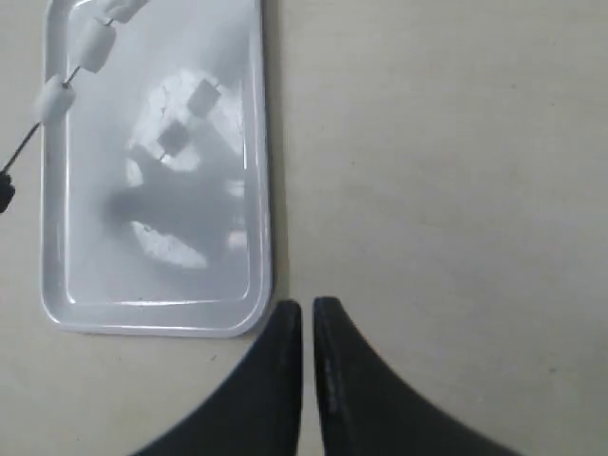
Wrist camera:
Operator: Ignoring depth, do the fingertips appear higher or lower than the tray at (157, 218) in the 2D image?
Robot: lower
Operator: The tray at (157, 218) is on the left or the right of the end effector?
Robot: left
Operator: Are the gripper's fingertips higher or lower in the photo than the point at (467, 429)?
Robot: higher
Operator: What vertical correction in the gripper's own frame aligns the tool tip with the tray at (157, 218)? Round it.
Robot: 4cm down
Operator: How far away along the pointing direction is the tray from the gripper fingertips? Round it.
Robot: 18cm
